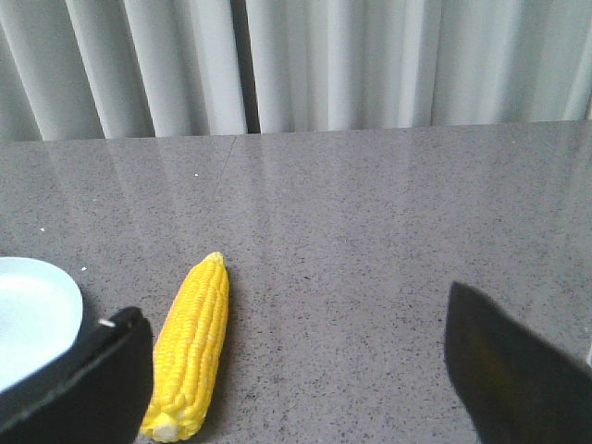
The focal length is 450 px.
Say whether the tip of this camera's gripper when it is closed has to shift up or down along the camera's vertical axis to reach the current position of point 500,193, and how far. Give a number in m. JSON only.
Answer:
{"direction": "up", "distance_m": 0.053}

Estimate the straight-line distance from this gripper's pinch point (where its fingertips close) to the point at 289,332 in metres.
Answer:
0.277

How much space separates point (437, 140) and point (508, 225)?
9.03 inches

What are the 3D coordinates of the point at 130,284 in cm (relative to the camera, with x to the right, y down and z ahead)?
(-16.0, 7.2, 45.0)

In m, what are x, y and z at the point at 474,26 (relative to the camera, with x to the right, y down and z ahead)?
(0.263, -0.268, 0.667)

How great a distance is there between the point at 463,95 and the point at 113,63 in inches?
21.81

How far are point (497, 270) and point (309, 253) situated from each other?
0.594 feet

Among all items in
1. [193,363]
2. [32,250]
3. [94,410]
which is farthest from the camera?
[32,250]

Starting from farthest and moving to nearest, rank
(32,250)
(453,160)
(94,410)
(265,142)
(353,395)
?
(265,142) → (453,160) → (32,250) → (353,395) → (94,410)

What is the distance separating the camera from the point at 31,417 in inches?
2.73

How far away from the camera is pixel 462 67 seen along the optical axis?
0.702 metres

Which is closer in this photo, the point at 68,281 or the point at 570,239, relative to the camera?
the point at 68,281

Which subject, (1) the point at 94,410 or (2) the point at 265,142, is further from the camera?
(2) the point at 265,142

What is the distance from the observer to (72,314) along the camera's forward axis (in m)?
0.396

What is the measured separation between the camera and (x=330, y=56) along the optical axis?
68.5 cm

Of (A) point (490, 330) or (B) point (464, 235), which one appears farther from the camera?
(B) point (464, 235)

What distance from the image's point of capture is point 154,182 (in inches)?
24.66

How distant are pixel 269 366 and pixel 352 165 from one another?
1.144 ft

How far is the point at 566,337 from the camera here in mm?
364

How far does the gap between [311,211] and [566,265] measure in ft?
0.868

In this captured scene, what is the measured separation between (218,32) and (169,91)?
0.421 ft

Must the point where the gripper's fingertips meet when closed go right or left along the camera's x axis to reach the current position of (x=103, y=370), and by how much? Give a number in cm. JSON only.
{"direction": "left", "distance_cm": 4.0}

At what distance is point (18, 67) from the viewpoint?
71.2 cm

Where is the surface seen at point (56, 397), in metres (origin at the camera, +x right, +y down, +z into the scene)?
(-0.039, 0.030, 0.075)

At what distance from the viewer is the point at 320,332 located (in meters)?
0.383

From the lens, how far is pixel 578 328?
1.215ft

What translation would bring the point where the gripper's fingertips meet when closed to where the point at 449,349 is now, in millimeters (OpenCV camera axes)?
(37, 4, 2)
